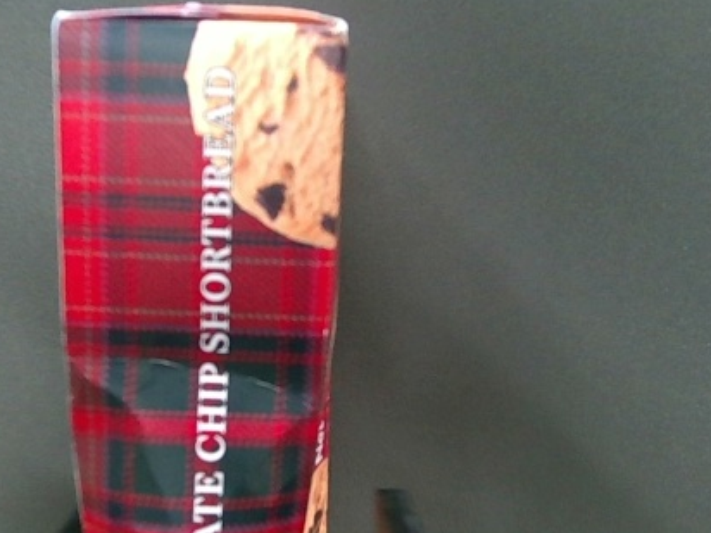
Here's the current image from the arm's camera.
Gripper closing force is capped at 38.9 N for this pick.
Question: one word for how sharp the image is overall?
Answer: Soft

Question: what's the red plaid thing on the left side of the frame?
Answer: It's a box of chocolate chip shortbread.

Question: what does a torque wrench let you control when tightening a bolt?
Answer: The tightening torque applied

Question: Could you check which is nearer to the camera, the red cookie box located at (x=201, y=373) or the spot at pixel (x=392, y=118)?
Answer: The red cookie box located at (x=201, y=373)

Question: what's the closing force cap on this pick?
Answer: The closing force is capped at 38.9 N.

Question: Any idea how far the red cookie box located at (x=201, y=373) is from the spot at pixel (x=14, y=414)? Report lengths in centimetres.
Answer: 11.2 centimeters

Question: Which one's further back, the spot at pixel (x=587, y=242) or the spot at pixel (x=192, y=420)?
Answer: The spot at pixel (x=587, y=242)

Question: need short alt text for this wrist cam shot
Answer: Tartan shortbread box against plain grey background

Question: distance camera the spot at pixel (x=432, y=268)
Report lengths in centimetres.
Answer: 18.7 centimeters

